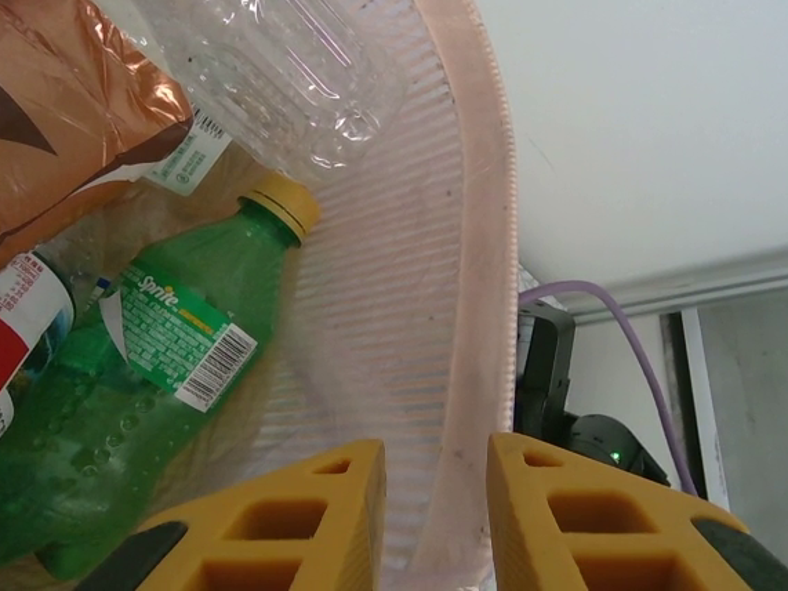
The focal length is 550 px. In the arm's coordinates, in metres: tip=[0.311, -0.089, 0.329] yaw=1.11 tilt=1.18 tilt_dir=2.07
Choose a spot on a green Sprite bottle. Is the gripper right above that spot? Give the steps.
Green Sprite bottle: at (156, 358)
Going straight down, the gripper lands at: (66, 483)
Offset right in the picture ≈ 0.010 m
Offset up in the picture ≈ 0.040 m
Picture right, in the arm's axes = (cos(yaw), sin(yaw)) = (cos(1.11), sin(1.11)) = (0.445, 0.896)
Picture up, in the arm's axes = (-sin(yaw), cos(yaw)) = (-0.896, 0.445)
Move = offset right × picture right + offset up × picture up = 0.010 × (0.445, 0.896) + 0.040 × (-0.896, 0.445) = (-0.031, 0.027) m
Goal = tip + move = (0.311, -0.089) + (-0.031, 0.027) = (0.280, -0.062) m
Distance to move = √((-0.031)² + 0.027²) = 0.041 m
Lined up (within 0.02 m)? 0.041 ≥ 0.02, so no
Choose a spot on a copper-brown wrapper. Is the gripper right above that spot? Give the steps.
Copper-brown wrapper: at (73, 109)
Going straight down, the gripper lands at: (66, 483)
Offset right in the picture ≈ -0.048 m
Offset up in the picture ≈ 0.081 m
Picture right, in the arm's axes = (cos(yaw), sin(yaw)) = (cos(1.11), sin(1.11)) = (0.445, 0.896)
Picture up, in the arm's axes = (-sin(yaw), cos(yaw)) = (-0.896, 0.445)
Move = offset right × picture right + offset up × picture up = -0.048 × (0.445, 0.896) + 0.081 × (-0.896, 0.445) = (-0.094, -0.007) m
Goal = tip + move = (0.311, -0.089) + (-0.094, -0.007) = (0.217, -0.096) m
Distance to move = √((-0.094)² + (-0.007)²) = 0.094 m
Lined up (within 0.02 m)? 0.094 ≥ 0.02, so no
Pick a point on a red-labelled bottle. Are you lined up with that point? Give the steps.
Red-labelled bottle: at (15, 322)
Going straight down, the gripper lands at: (66, 483)
Offset right in the picture ≈ -0.032 m
Offset up in the picture ≈ 0.042 m
Picture right, in the arm's axes = (cos(yaw), sin(yaw)) = (cos(1.11), sin(1.11)) = (0.445, 0.896)
Picture up, in the arm's axes = (-sin(yaw), cos(yaw)) = (-0.896, 0.445)
Move = offset right × picture right + offset up × picture up = -0.032 × (0.445, 0.896) + 0.042 × (-0.896, 0.445) = (-0.052, -0.010) m
Goal = tip + move = (0.311, -0.089) + (-0.052, -0.010) = (0.259, -0.099) m
Distance to move = √((-0.052)² + (-0.010)²) = 0.053 m
Lined up (within 0.02 m)? 0.053 ≥ 0.02, so no
